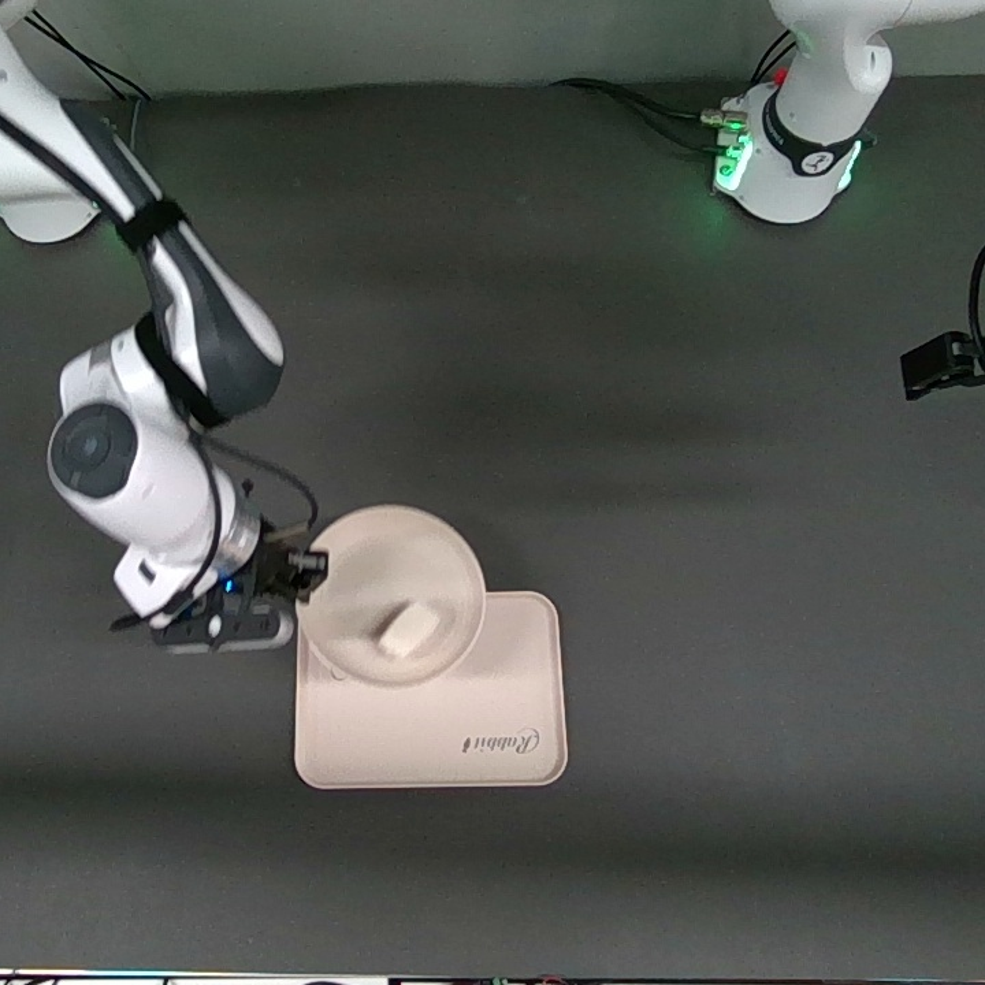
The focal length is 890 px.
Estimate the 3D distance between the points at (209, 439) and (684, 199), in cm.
73.7
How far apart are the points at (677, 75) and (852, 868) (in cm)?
108.4
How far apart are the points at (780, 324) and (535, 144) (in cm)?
42.8
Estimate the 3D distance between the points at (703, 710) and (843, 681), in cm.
16.2
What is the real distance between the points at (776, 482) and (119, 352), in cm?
80.5
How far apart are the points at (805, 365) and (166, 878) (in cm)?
98.9
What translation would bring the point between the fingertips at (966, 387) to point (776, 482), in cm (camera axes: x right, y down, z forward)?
0.0, 7.3, 36.4
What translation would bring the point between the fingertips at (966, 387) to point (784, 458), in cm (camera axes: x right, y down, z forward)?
1.5, 4.4, 37.5
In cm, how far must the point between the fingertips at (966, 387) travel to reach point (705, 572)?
38.9
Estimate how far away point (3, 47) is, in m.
0.625
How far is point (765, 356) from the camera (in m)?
1.157
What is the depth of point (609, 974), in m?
0.920
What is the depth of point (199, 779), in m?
1.005
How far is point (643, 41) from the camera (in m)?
1.276
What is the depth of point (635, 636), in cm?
103.8
